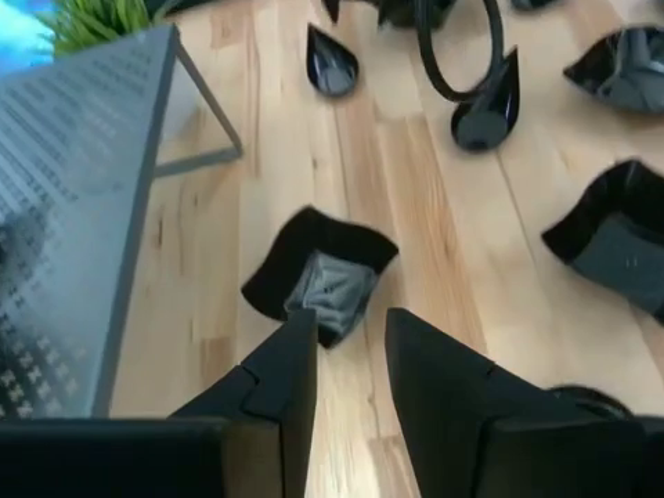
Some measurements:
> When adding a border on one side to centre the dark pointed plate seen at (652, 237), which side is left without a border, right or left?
Left.
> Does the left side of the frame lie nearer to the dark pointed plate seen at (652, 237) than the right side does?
No.
